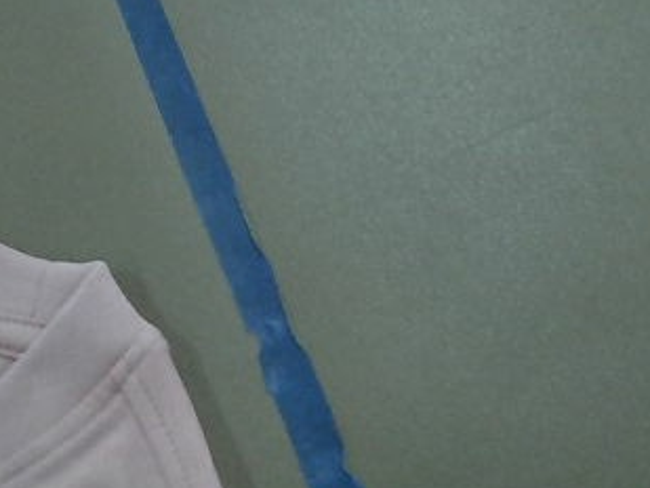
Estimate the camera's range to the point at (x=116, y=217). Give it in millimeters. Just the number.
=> 217
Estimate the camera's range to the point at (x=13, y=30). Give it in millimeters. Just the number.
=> 240
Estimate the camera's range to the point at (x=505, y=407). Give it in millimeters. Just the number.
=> 195
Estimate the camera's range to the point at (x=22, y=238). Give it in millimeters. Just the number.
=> 216
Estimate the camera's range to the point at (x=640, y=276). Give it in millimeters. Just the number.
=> 204
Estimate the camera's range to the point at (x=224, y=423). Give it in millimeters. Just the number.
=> 196
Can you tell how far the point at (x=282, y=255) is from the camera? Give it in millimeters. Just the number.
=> 211
